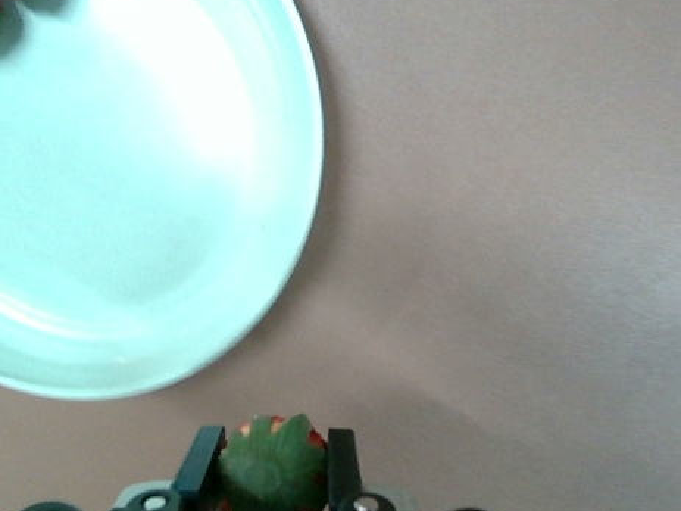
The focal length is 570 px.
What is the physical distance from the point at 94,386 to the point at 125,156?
91 mm

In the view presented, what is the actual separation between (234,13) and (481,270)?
5.17 inches

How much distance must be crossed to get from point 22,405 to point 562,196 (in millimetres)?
246

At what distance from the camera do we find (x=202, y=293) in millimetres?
222

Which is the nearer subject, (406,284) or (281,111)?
(281,111)

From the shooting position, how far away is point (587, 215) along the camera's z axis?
216 mm

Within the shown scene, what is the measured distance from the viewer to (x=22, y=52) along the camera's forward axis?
8.40 inches

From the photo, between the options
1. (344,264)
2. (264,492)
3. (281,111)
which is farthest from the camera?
(344,264)

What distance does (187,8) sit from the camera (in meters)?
0.21

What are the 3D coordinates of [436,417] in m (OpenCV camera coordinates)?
(0.039, 0.067, 0.236)

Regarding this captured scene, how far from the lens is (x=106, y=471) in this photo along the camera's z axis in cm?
25.3

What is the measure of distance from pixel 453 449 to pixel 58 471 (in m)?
0.18

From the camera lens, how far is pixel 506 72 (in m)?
0.21

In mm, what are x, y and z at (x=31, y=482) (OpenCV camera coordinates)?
(-146, 107, 257)

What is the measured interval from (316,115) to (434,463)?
0.15m

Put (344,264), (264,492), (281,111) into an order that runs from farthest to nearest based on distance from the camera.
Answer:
1. (344,264)
2. (281,111)
3. (264,492)

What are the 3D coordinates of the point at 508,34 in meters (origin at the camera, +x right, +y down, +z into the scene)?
(0.059, -0.078, 0.205)

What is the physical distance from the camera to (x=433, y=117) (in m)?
0.21

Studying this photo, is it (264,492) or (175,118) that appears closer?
(264,492)

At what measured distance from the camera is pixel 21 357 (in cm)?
22.4

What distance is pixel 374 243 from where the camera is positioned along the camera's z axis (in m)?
0.22

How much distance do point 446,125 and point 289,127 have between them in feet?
0.19

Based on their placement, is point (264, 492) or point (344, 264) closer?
point (264, 492)
